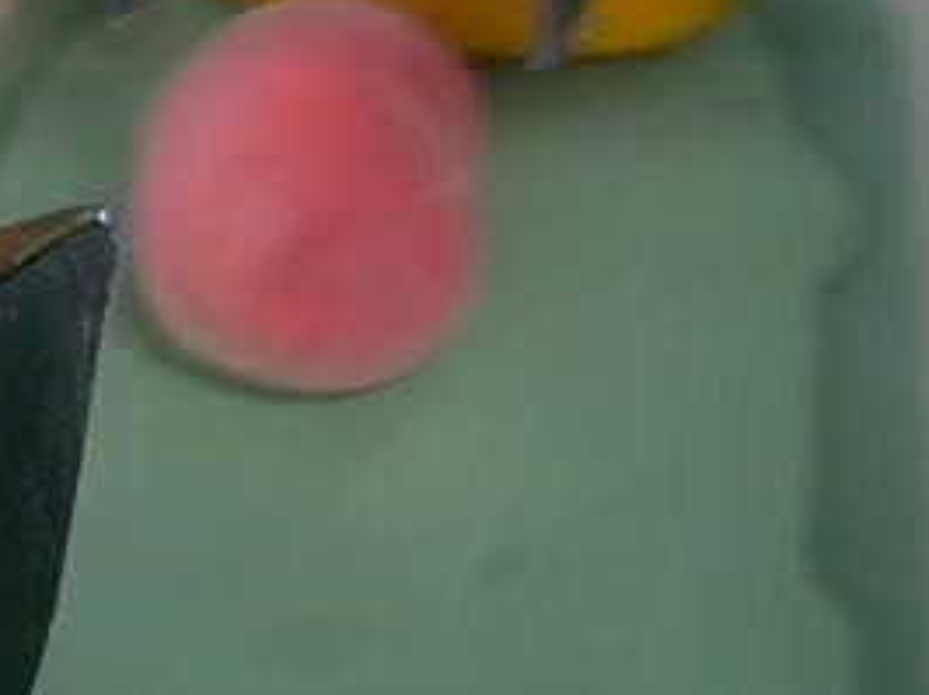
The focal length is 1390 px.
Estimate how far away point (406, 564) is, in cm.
23.2
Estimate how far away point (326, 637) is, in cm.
22.4
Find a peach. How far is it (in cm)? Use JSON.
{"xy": [302, 204], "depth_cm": 22.6}
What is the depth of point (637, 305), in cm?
26.4
